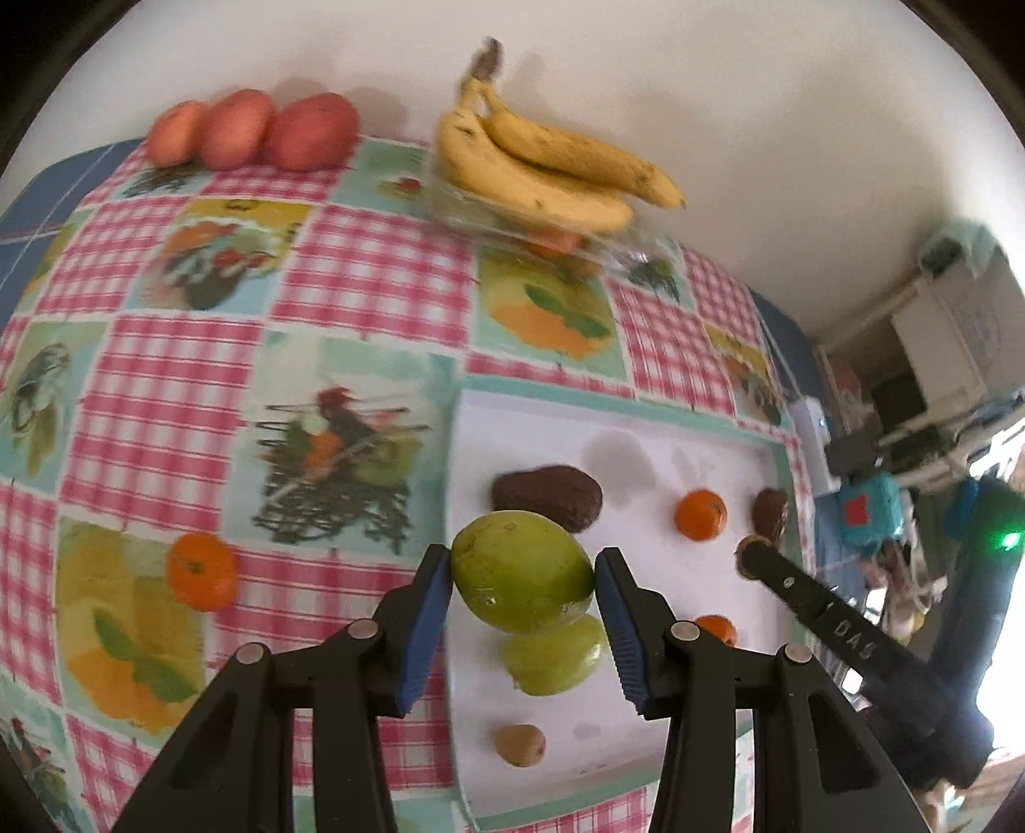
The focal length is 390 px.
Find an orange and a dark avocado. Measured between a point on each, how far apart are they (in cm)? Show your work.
Orange: pixel (702, 514), depth ≈ 23.4 cm
Dark avocado: pixel (548, 497), depth ≈ 19.3 cm
Gap in the image plane ≈ 10.6 cm
Depth gap = 23.4 − 19.3 = 4.1 cm
Total distance = √(gap in the image plane² + depth gap²) = √(10.6² + 4.1²) = 11.4 cm
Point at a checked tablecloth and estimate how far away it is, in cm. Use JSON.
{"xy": [359, 282], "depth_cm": 21.9}
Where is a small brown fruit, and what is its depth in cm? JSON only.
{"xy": [521, 745], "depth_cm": 15.2}
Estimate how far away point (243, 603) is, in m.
0.14
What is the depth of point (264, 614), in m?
0.15
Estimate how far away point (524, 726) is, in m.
0.16
